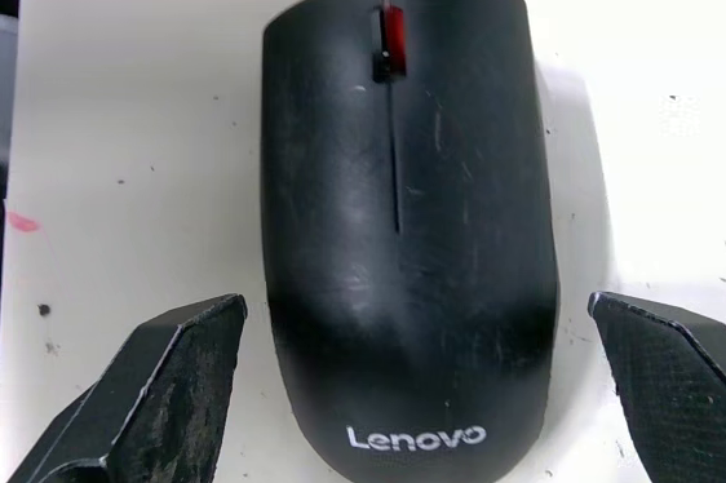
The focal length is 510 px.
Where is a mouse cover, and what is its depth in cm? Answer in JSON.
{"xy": [408, 256], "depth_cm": 9.3}
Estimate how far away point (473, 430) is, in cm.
9.4
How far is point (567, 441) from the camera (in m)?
0.116
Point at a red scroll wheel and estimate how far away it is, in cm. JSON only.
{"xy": [395, 30], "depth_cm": 9.9}
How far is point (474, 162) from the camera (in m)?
0.097
